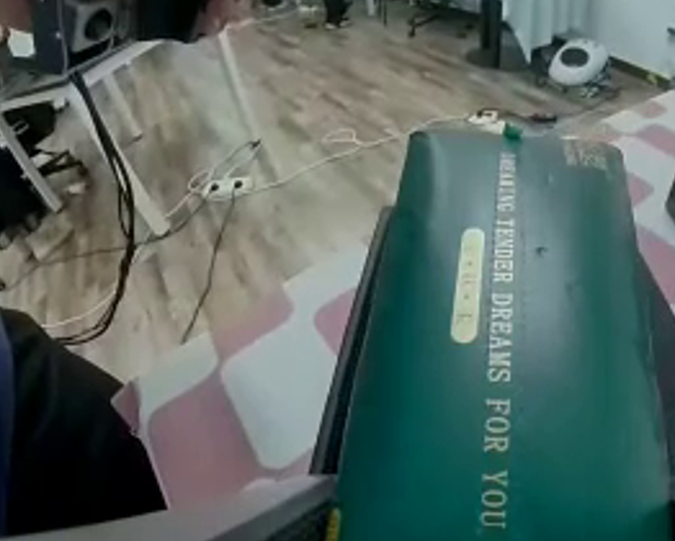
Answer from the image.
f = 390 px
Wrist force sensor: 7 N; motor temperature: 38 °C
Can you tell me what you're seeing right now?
I see a big green package with pale lettering up close, above a pink and white patterned surface, with a room full of cables and furniture beyond.
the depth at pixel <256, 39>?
The camera is 3.92 meters from pixel <256, 39>.
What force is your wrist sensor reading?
My wrist force sensor reads 7 N.
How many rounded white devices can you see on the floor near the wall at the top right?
Just one.
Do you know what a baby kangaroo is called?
A baby kangaroo is called a joey.
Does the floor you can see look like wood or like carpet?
It looks like wood.
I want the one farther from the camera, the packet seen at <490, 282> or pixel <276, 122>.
Farther: pixel <276, 122>
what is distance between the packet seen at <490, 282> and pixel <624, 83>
It comes to 2.98 meters.
